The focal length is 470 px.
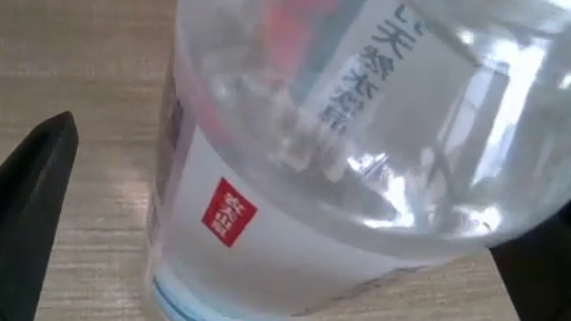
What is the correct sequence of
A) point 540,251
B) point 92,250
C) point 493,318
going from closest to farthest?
point 540,251
point 92,250
point 493,318

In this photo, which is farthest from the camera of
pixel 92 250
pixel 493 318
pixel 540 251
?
pixel 493 318

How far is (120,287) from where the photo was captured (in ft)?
0.554

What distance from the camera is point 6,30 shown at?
0.200 meters

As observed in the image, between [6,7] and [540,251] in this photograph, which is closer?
[540,251]

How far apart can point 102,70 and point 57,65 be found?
2.0 cm

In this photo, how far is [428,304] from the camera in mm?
207

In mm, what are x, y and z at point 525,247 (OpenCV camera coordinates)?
(45, 16, 97)

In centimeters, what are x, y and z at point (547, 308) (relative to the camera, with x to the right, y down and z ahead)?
(4.6, 2.6, 9.1)

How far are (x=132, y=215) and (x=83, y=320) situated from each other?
0.043m

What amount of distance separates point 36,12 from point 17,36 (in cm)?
1.7

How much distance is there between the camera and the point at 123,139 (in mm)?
195

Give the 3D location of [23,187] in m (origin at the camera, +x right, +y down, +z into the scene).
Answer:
(-0.050, 0.005, 0.083)

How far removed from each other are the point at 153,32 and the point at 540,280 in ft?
0.635

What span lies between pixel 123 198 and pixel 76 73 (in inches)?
2.56

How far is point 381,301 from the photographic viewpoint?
0.203 metres

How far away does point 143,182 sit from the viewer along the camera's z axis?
7.44 inches

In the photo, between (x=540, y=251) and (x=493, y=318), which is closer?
(x=540, y=251)

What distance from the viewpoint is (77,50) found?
0.206 m

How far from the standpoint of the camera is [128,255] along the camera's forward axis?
17.5 cm

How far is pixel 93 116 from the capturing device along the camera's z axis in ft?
0.639

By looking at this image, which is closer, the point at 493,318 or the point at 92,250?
the point at 92,250

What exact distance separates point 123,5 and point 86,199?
107 millimetres
